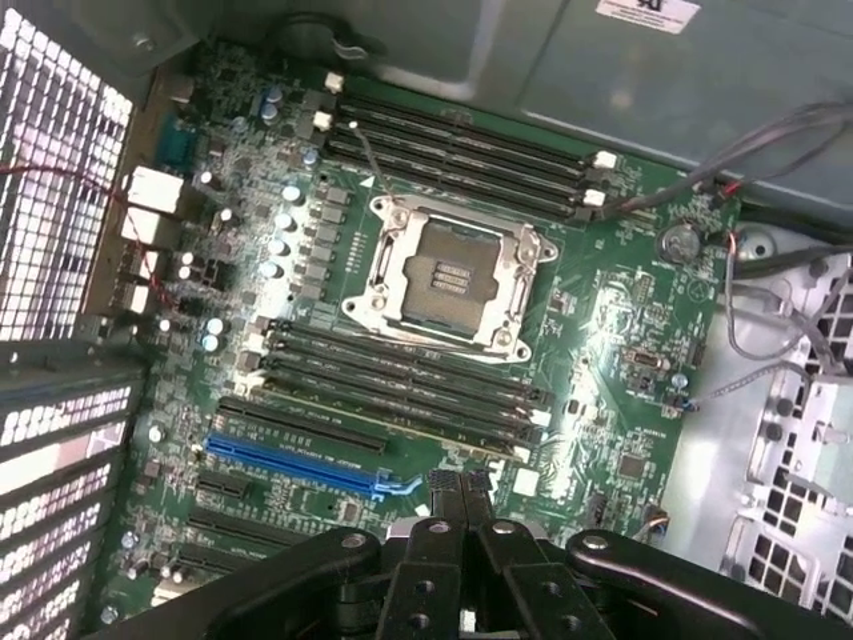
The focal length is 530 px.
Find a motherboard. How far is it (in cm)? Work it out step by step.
Location: (387, 294)
Endpoints: (134, 328), (672, 457)
Apparent size = √((672 - 134)² + (457 - 328)²) = 553 px
True size ≈ 29.6 cm
Depth = focal length · true size / apparent size = 530 · 29.6 / 553 = 28.4 cm
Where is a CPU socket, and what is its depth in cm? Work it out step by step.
Location: (448, 286)
Endpoints: (373, 259), (528, 299)
Apparent size = √((528 - 373)² + (299 - 259)²) = 160 px
True size ≈ 8.4 cm
Depth = focal length · true size / apparent size = 530 · 8.4 / 160 = 27.8 cm
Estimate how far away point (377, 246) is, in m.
0.276
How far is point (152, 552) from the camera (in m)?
0.278
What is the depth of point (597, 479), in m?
0.283
